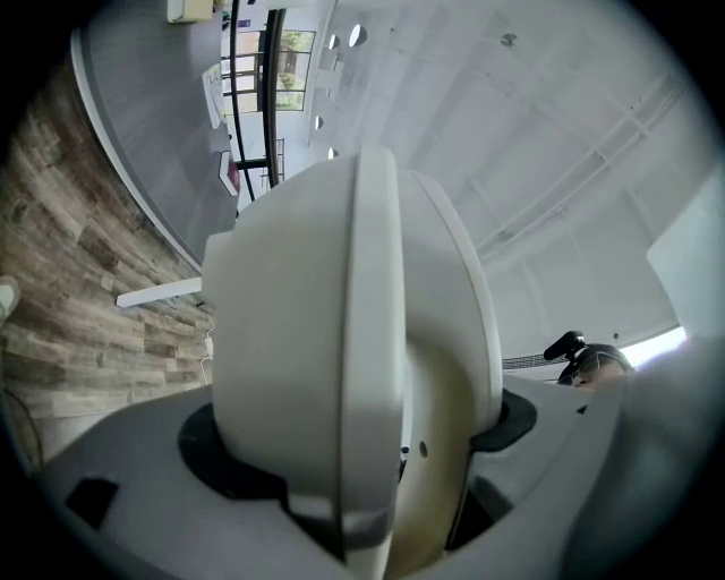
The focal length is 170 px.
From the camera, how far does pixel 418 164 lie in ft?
10.21

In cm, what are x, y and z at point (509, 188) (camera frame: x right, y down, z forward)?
(199.2, -133.3, 169.0)

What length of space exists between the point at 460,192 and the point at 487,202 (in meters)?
0.55

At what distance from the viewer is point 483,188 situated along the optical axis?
2044 millimetres

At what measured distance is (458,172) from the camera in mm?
2350

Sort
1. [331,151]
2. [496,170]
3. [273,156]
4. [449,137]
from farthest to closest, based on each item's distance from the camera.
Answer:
[331,151] → [449,137] → [496,170] → [273,156]

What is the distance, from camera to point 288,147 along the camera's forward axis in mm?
5517

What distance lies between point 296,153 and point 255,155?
164.3 cm

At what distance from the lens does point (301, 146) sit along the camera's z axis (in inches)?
227.73

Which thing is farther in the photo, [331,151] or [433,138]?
[331,151]

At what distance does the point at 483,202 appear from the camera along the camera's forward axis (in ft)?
6.91

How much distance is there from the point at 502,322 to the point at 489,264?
2.778 feet

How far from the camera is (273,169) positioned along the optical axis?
1030 mm

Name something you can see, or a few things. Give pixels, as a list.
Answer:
- white telephone (340, 340)

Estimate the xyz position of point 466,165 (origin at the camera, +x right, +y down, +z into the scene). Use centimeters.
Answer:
(169.5, -196.7, 217.5)

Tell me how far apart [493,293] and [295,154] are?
778.3 centimetres

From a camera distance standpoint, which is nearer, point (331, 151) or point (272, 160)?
point (272, 160)

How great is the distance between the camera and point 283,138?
5.42 m
